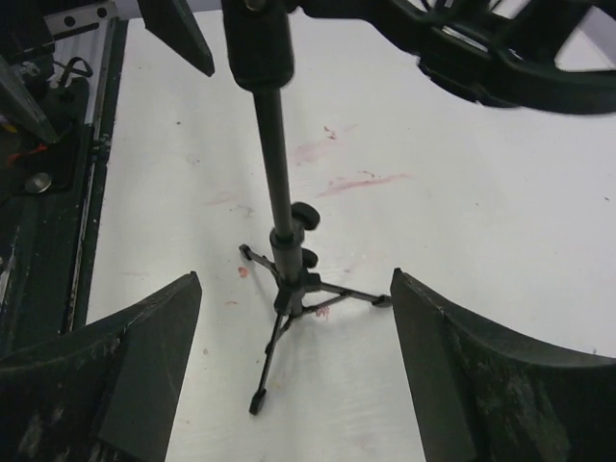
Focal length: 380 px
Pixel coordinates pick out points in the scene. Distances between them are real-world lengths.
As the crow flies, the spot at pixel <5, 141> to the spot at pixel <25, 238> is 16 cm.
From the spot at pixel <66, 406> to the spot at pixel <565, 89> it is 13 cm.
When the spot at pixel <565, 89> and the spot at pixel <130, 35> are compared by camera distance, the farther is the spot at pixel <130, 35>.
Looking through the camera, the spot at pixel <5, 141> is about 48 cm away.
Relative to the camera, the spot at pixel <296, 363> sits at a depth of 35 cm.
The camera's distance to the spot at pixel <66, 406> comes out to 7 cm.
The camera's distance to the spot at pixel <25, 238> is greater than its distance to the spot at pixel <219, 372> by 7 cm.
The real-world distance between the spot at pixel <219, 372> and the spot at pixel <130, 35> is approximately 55 cm.
